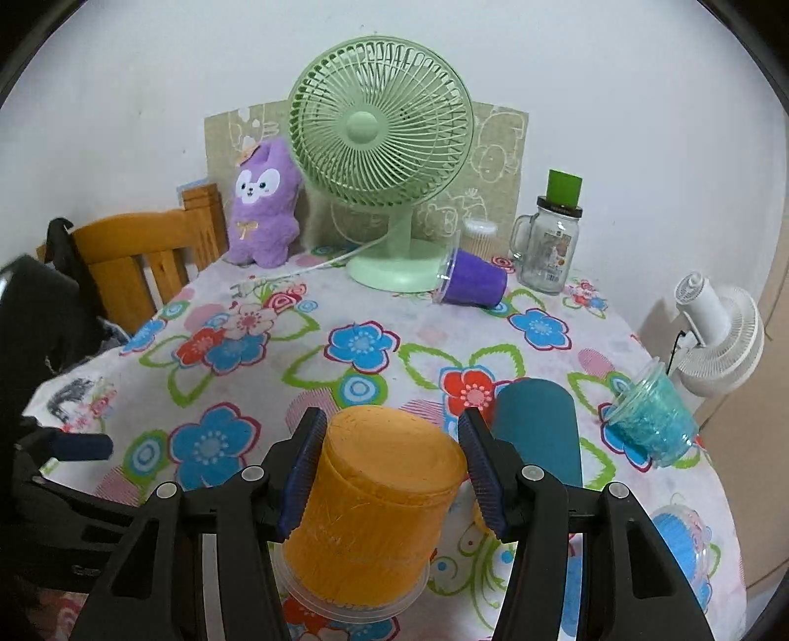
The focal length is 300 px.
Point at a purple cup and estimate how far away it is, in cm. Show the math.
Pixel: (473, 283)
Edge pixels: (466, 306), (485, 261)
Size in pixels = sqrt((485 - 466)^2 + (306 - 261)^2) = 49 px
Real size: about 6.1 cm
Distance = focal length * real size / size in pixels = 300 * 6.1 / 49 = 37.3 cm
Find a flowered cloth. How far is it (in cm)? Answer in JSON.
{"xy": [376, 316], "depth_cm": 35.9}
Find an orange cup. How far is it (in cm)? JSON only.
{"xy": [380, 498], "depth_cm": 8.1}
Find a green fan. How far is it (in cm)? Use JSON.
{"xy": [382, 147], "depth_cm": 26.4}
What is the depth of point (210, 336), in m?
0.316
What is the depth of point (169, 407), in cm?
22.7
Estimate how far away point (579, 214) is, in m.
0.351
